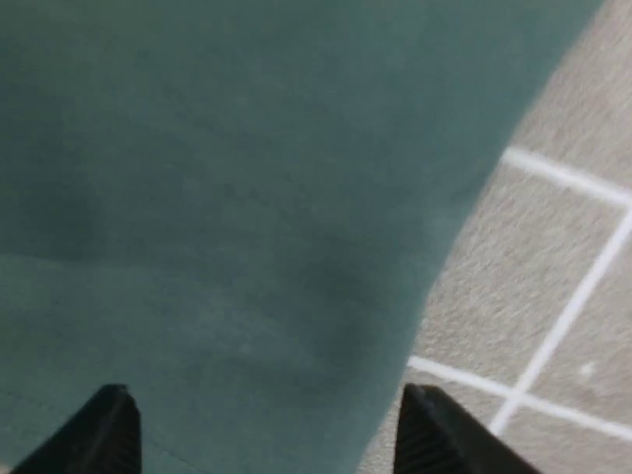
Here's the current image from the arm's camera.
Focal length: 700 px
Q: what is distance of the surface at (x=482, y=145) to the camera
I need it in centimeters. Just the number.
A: 13.9
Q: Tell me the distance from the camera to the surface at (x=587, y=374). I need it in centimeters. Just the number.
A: 15.8
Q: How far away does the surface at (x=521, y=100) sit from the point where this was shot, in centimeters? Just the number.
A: 13.7
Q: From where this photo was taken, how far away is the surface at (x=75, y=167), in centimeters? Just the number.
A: 13.1
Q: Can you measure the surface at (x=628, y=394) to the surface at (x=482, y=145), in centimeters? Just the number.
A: 6.7
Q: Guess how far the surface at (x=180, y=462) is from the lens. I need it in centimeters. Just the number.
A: 15.7
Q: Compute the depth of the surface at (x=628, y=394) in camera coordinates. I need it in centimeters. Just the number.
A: 16.1
